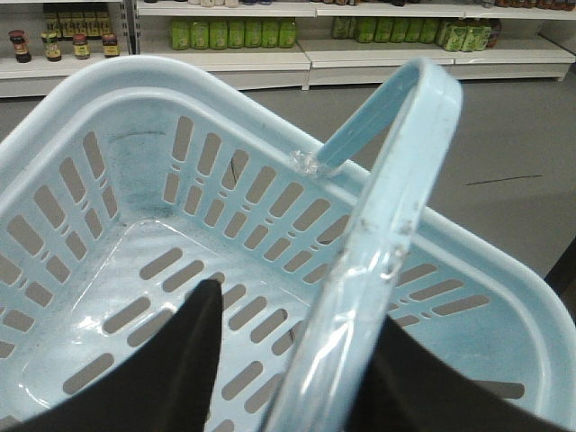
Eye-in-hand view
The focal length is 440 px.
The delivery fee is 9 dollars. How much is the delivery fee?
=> 9 dollars
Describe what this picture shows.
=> An empty pale blue shopping basket with a raised handle is seen from above, with dark gripper fingers around the handle and store shelves of jars or packages in the background.
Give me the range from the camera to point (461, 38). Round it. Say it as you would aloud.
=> One hundred four inches.
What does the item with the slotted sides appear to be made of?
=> Light blue plastic
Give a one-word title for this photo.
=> Shopping
